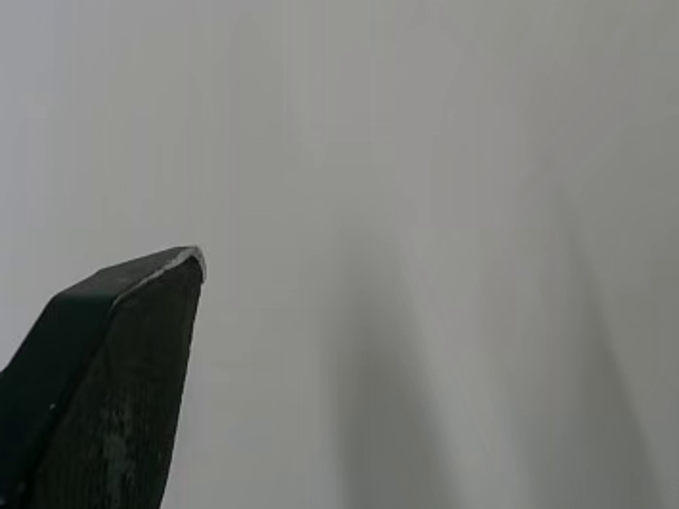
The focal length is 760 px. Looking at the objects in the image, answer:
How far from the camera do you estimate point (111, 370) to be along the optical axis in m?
0.07

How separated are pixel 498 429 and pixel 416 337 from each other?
2.3 centimetres

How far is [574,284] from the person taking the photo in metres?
0.14

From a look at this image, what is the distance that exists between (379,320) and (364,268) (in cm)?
1.1

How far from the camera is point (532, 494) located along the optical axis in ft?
0.43

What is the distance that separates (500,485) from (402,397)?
2.3 centimetres

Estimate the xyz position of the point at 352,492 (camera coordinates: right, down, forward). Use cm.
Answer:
(0.3, 4.3, 14.1)

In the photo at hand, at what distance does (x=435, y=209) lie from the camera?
15.1 cm

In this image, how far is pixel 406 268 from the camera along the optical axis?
150mm

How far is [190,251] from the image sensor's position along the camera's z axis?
0.10 meters

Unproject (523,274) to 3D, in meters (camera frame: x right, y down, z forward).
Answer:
(0.035, 0.004, 0.142)

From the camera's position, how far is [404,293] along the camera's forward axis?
0.15 m

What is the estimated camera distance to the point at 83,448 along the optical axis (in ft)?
0.22

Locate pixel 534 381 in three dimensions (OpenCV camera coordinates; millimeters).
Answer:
(36, 23, 136)

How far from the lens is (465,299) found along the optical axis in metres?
0.14

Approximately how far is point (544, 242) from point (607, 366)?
1.02 inches
